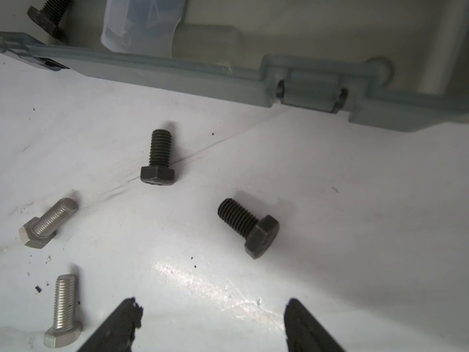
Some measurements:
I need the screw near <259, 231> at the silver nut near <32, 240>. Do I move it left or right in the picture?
left
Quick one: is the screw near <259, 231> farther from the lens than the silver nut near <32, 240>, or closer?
closer
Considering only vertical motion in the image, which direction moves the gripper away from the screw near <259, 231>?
down
